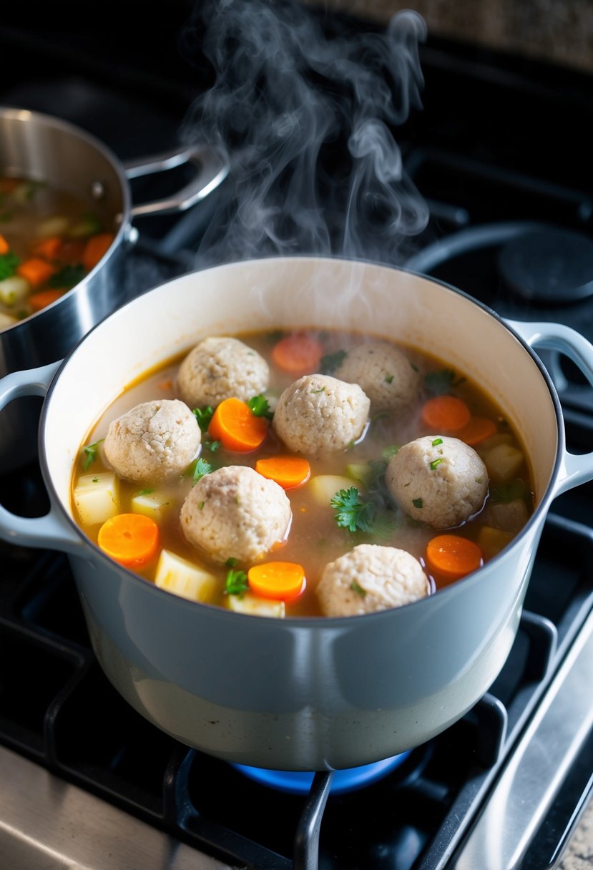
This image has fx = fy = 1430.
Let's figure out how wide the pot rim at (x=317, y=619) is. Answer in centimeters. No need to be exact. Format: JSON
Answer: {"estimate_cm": 20}
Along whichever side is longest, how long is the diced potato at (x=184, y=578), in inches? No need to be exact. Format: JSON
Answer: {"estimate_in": 1}
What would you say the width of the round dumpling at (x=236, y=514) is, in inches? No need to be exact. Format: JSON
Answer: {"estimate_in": 2}
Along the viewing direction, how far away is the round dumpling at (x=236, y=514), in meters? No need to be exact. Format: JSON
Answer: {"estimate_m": 0.62}
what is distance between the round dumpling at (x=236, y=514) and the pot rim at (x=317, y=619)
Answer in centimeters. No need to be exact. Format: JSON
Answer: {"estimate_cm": 10}
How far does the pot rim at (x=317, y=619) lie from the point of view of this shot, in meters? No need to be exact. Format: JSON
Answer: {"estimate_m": 0.53}
